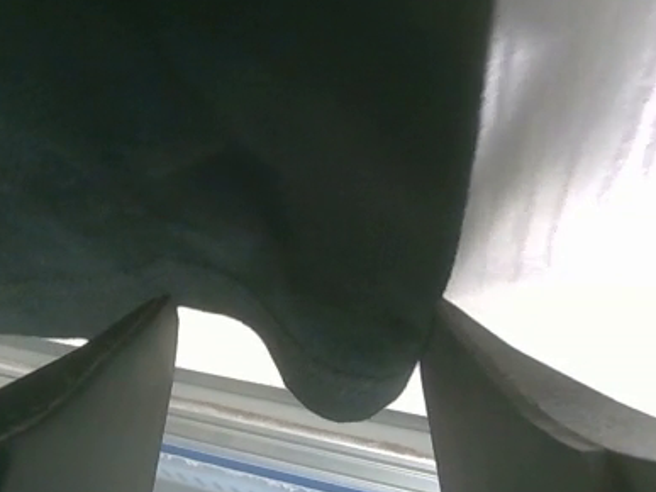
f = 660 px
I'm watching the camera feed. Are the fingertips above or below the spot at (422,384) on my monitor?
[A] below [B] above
[B]
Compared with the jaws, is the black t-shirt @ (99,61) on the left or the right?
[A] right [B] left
[B]
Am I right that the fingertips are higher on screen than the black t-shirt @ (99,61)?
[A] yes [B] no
[B]
